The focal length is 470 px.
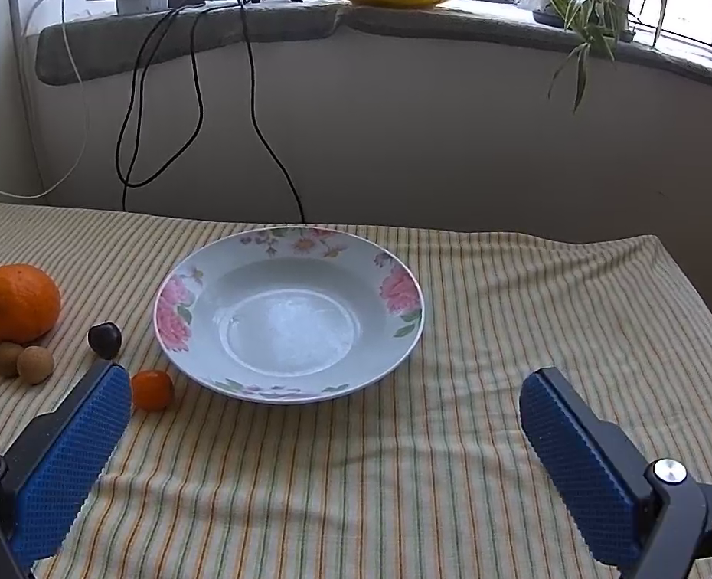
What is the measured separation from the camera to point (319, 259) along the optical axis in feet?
1.22

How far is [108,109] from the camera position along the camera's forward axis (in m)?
0.53

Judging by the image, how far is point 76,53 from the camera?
48.0 cm

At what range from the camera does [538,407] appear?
100 millimetres

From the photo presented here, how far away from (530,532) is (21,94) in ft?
2.51

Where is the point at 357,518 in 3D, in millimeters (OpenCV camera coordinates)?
(2, 117, 220)

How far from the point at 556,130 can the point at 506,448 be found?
41.4 cm

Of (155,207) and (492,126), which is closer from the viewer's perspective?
(492,126)

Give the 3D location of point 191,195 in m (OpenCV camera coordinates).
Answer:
(-0.220, -0.123, 0.594)

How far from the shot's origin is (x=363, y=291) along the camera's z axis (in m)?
0.35

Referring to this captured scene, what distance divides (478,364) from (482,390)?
0.03 meters

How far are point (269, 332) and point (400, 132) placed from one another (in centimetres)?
31.8

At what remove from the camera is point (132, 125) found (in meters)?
0.53

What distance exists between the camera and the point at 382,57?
1.574ft

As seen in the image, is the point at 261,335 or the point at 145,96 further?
the point at 145,96

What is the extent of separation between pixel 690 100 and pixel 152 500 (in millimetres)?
695

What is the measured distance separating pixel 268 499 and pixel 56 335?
214 mm

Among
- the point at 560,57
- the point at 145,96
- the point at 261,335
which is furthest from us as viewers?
the point at 145,96

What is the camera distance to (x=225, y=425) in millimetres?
265

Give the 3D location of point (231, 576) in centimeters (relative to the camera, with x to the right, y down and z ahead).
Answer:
(-5.5, 13.7, 18.8)

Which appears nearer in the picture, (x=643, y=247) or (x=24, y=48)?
(x=643, y=247)

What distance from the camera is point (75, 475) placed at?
2.97 inches

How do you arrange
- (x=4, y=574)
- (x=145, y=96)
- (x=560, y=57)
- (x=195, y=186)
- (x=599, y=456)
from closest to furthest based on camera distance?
1. (x=4, y=574)
2. (x=599, y=456)
3. (x=560, y=57)
4. (x=145, y=96)
5. (x=195, y=186)
